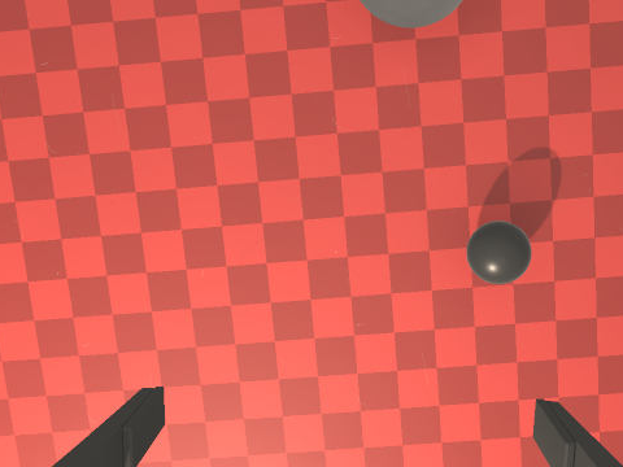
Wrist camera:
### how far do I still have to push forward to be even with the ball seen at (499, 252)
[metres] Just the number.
0.191

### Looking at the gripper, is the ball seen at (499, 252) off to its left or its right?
right

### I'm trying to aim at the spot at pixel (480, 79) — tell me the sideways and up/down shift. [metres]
0.081 right / 0.114 up

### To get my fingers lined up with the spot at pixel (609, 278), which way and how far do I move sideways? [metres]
0.170 right

